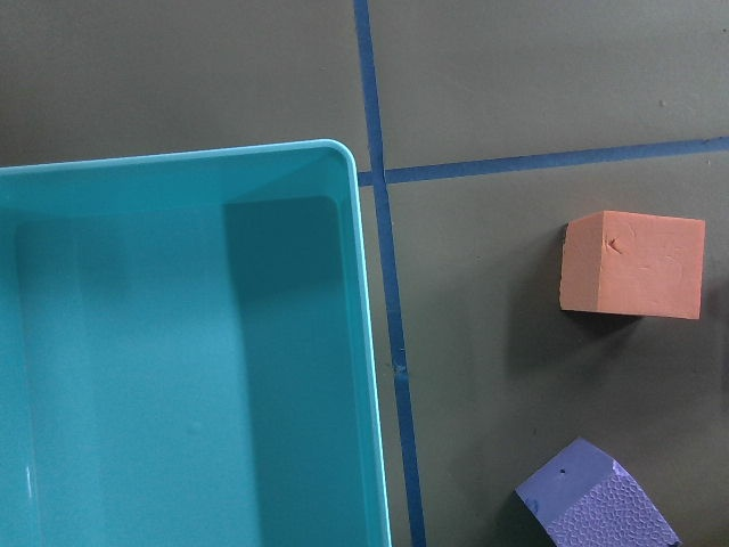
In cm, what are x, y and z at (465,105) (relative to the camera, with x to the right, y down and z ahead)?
(7.2, -12.2, 37.9)

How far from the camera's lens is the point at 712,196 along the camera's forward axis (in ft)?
1.256

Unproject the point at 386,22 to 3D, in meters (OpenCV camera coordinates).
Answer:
(0.016, -0.181, 0.378)

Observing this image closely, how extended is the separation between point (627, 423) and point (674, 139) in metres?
0.208

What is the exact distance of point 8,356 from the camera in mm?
353

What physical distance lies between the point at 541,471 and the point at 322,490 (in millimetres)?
155

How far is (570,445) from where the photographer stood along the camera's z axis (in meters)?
0.378

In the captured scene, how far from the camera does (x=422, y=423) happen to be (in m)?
0.376

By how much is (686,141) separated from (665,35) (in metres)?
0.079

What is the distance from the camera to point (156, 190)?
12.63 inches

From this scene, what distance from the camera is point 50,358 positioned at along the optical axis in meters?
0.366

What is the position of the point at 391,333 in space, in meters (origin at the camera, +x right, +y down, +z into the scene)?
(0.019, 0.041, 0.376)

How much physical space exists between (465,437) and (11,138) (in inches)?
15.06

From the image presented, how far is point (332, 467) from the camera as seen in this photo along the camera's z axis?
0.371m

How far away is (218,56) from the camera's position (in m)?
0.374

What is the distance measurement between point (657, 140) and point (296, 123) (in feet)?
0.856

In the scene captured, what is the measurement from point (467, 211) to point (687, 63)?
0.195 m

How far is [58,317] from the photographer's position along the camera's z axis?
1.202 ft
